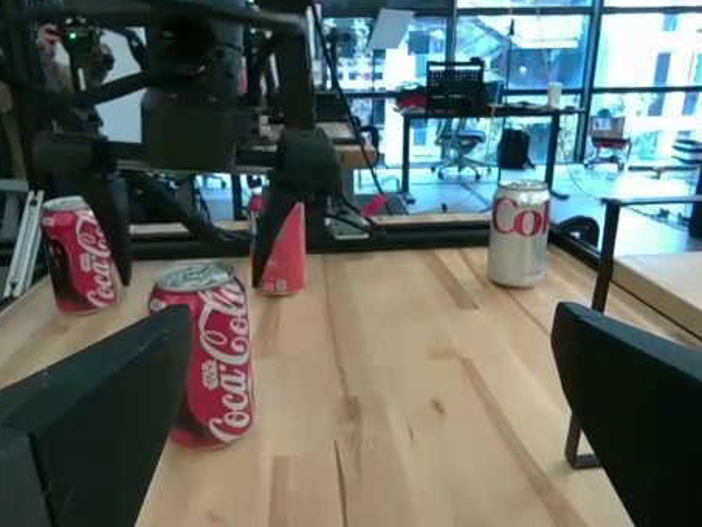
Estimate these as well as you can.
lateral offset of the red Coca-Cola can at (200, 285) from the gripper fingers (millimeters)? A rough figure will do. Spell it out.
one hundred two millimetres left

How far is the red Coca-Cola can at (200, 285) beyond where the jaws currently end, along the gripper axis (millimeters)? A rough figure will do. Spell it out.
two hundred five millimetres

